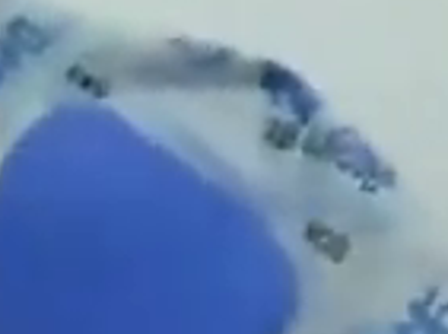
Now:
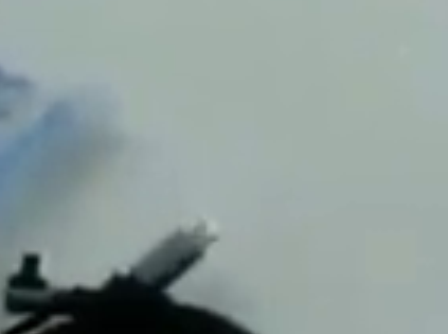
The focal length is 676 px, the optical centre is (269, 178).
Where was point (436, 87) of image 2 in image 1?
out of view
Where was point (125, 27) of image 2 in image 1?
out of view
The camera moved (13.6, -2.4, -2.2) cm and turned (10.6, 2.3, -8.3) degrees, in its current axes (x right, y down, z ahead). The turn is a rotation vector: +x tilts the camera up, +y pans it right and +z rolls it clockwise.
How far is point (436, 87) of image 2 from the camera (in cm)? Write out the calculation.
Same point in image 1: out of view, so can't triangulate
Depth ≈ 22.2 cm
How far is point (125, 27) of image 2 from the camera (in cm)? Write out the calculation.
Same point in image 1: out of view, so can't triangulate
Depth ≈ 29.3 cm
